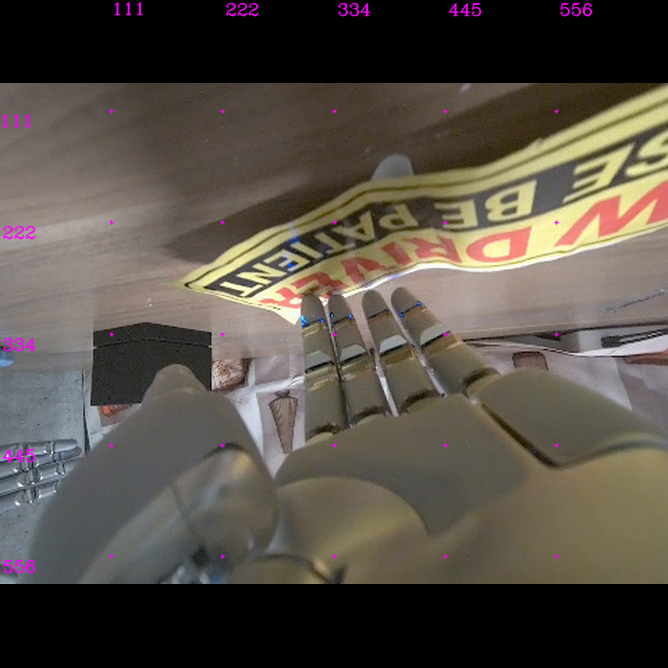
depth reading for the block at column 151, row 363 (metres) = 0.31
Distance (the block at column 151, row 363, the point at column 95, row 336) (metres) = 0.08
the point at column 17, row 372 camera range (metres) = 0.81
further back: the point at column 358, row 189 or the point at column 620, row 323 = point at column 620, row 323
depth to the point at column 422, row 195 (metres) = 0.10
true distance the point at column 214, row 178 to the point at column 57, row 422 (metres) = 1.11
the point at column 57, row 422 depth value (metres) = 0.87
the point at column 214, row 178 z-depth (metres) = 0.10
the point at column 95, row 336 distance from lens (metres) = 0.34
